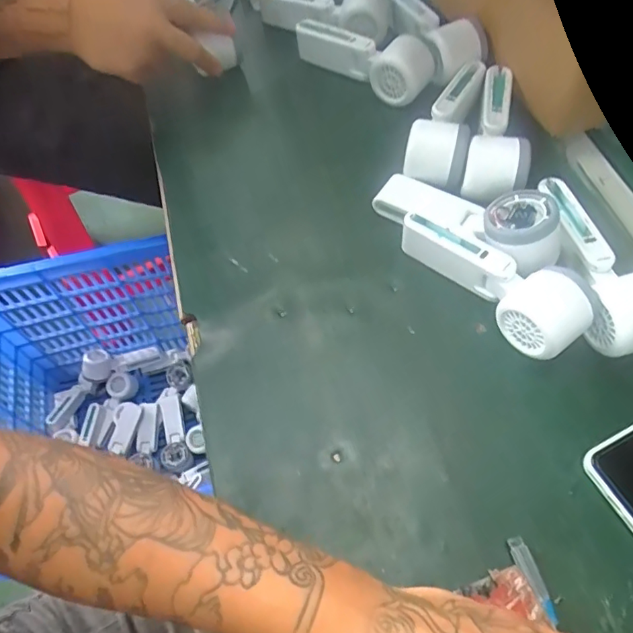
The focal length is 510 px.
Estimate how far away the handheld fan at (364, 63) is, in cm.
57.0
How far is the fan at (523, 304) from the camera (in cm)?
42.7
